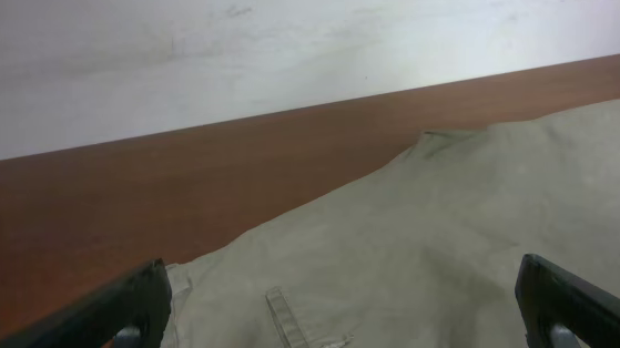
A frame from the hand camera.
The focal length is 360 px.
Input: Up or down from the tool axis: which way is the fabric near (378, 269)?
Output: Down
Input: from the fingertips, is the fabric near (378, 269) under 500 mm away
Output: Yes
